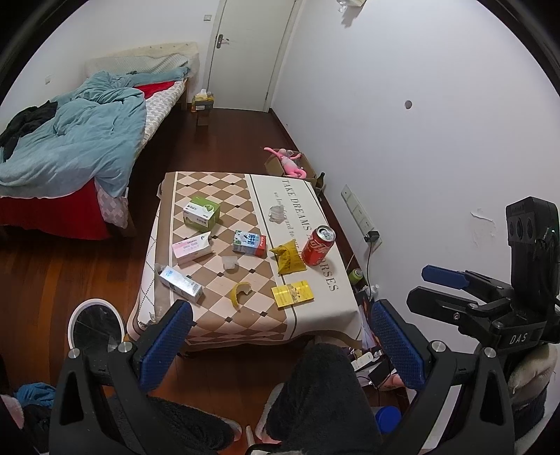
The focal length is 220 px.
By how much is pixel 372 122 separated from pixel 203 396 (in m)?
1.502

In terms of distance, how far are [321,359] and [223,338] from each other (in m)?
0.248

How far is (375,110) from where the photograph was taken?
923 mm

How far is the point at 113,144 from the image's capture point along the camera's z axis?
599 millimetres

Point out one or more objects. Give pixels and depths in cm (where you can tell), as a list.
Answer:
- bin [96,327]
- table [315,314]: 51.8 cm

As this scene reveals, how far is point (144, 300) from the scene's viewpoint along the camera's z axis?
421 millimetres

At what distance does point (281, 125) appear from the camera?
7.282 feet

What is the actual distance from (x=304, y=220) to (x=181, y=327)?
654 millimetres

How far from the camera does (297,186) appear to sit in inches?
33.04

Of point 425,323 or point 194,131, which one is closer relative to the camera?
point 425,323

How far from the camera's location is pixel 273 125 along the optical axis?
230.8cm

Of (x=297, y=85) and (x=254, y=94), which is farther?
(x=254, y=94)

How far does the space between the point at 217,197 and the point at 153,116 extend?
2.824 feet

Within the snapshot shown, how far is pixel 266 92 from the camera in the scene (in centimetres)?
234.4

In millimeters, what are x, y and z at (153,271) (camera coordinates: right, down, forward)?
(-325, 83, 472)

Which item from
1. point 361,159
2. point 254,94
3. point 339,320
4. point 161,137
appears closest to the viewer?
point 339,320

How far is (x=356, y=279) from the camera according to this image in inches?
42.33

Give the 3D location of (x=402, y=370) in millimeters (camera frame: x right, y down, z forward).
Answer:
(56, 61, 74)
